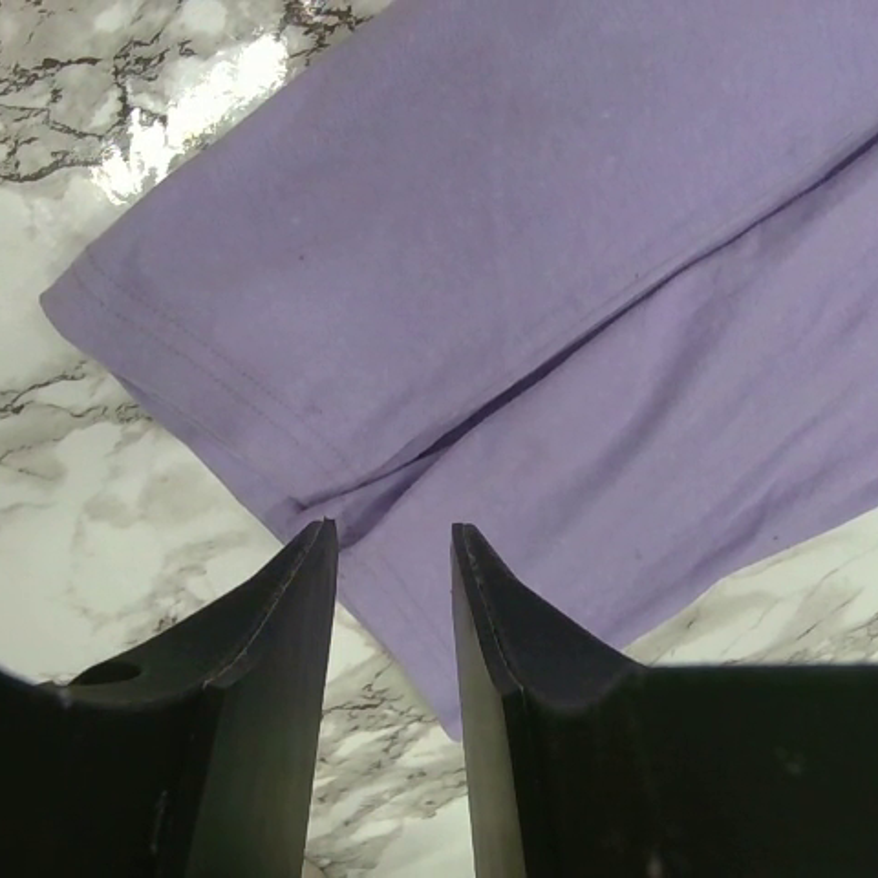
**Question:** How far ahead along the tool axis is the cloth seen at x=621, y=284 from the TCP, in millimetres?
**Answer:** That'd be 95 millimeters.

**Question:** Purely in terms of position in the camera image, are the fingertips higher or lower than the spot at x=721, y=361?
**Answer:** In the camera image, the fingertips appear lower than the spot at x=721, y=361.

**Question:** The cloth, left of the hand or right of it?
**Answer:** Right, I think.

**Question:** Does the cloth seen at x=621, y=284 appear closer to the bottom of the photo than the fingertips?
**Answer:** No.

